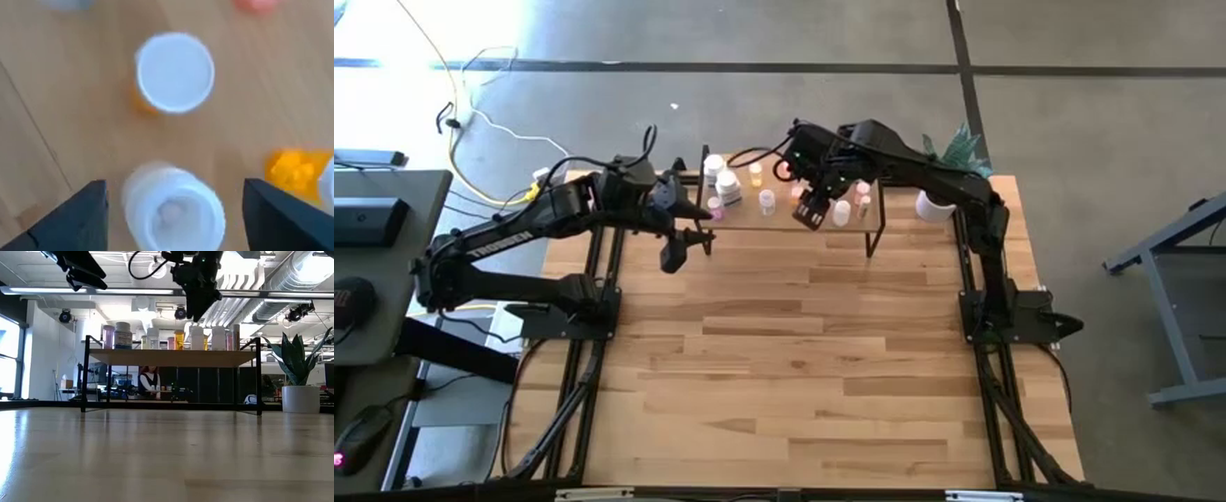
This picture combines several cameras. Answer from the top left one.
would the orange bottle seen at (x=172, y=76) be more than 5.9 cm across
no

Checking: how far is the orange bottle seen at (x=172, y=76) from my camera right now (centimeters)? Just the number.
13.0

